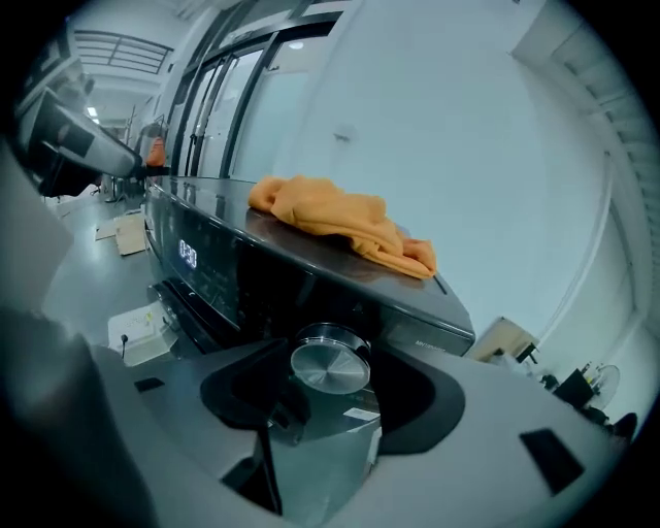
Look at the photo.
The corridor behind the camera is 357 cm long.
(1) From where the camera sits, does pixel x=303, y=225 lie nearer than the dial located at x=330, y=369?
Solution: no
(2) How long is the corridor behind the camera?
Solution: 357 cm
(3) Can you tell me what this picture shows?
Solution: A wide-angle view from a gripper facing the silver knob of a dark appliance with a digital display, with an orange cloth lying on top, in a bright room with white walls.
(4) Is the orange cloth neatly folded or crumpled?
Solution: Crumpled
(5) Compute the depth of pixel x=260, y=158 in camera coordinates.
Solution: about 125.0cm
(6) Depth-wise, pixel x=263, y=191 or pixel x=389, y=310: which comes first?
Solution: pixel x=389, y=310
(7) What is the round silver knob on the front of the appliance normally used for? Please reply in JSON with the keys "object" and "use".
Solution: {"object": "round silver knob", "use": "turning to adjust or select the appliance's settings"}
(8) Quick one: depth of pixel x=455, y=265?
Solution: about 70.7cm
